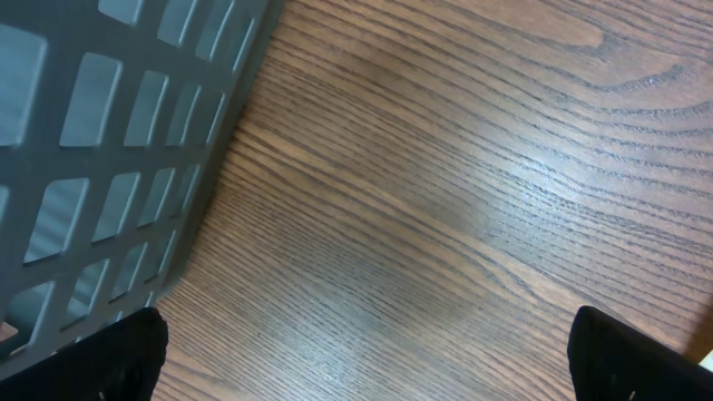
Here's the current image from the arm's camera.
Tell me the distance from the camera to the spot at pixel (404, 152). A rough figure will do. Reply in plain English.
From the lens, the spot at pixel (404, 152) is about 20 cm away.

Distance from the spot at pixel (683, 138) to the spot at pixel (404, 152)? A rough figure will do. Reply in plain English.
Measured in 3D, the distance from the spot at pixel (404, 152) to the spot at pixel (683, 138) is 14 cm.

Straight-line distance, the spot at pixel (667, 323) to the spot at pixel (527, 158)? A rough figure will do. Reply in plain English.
The actual distance between the spot at pixel (667, 323) and the spot at pixel (527, 158) is close to 11 cm.

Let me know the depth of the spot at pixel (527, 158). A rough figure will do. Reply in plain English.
Relative to the camera, the spot at pixel (527, 158) sits at a depth of 19 cm.

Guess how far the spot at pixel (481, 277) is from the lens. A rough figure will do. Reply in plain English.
Looking through the camera, the spot at pixel (481, 277) is about 20 cm away.

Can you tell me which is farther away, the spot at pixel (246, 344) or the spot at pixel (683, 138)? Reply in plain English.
Of the two, the spot at pixel (246, 344) and the spot at pixel (683, 138), the farther is the spot at pixel (246, 344).

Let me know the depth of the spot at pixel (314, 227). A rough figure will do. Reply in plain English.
Judging by eye, the spot at pixel (314, 227) is 22 cm from the camera.

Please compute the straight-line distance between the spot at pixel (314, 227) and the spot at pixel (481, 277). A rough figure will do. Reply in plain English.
The spot at pixel (314, 227) and the spot at pixel (481, 277) sit about 10 cm from each other.

